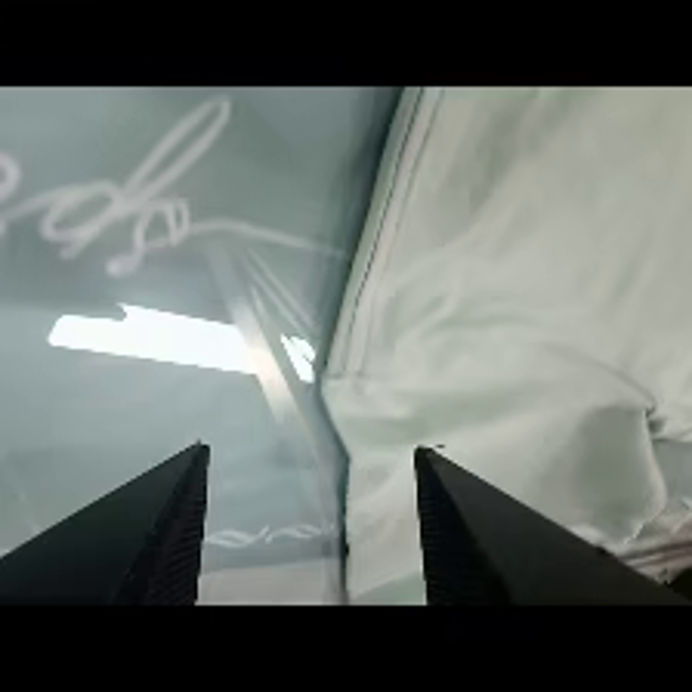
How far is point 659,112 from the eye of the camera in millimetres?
249
